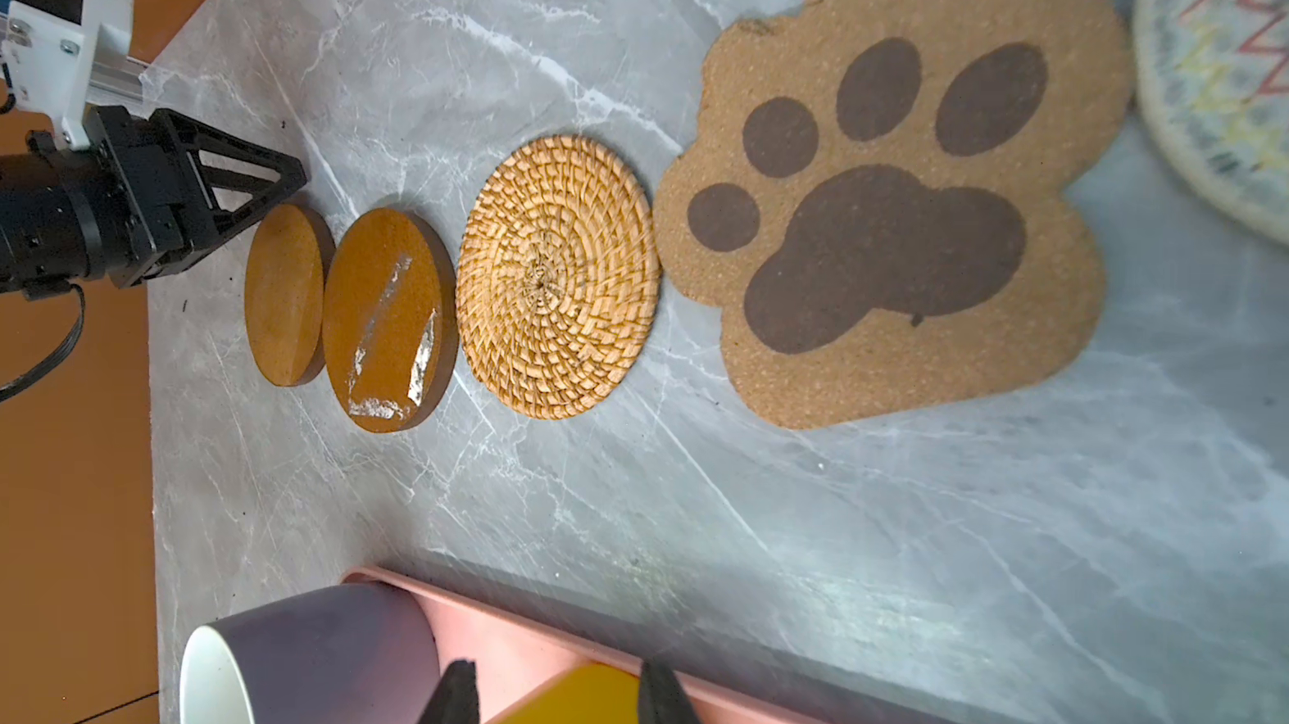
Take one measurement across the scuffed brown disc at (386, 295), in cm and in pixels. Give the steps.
Real size ≈ 10.7 cm
Opposite edges: (382, 208), (394, 430)
Size in pixels = √((394 − 382)² + (430 − 208)²) = 222 px
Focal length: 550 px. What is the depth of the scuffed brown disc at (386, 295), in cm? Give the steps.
Depth = focal length × real size / size in pixels = 550 × 10.7 / 222 = 26.5 cm
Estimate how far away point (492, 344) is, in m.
0.244
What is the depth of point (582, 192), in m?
0.212
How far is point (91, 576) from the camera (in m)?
0.564
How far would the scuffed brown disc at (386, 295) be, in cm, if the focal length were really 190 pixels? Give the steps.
Depth = focal length × real size / size in pixels = 190 × 10.7 / 222 = 9.2 cm
